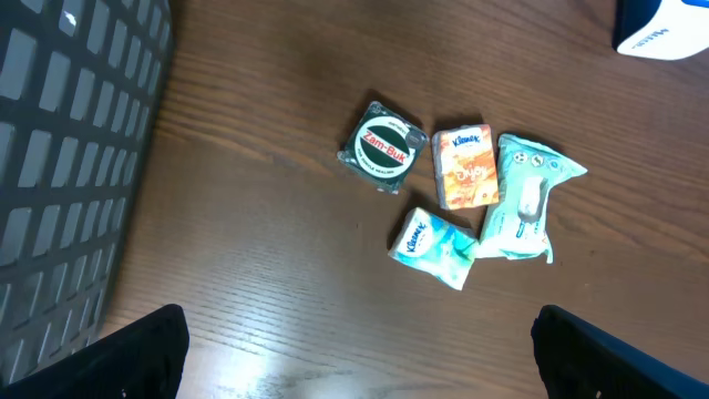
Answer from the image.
* **more distant of the long teal pack at (535, 167) / the grey lattice basket:** the long teal pack
* **the orange Kleenex pack at (463, 153) width across:** 54 mm
* **depth of the orange Kleenex pack at (463, 153):** 328 mm
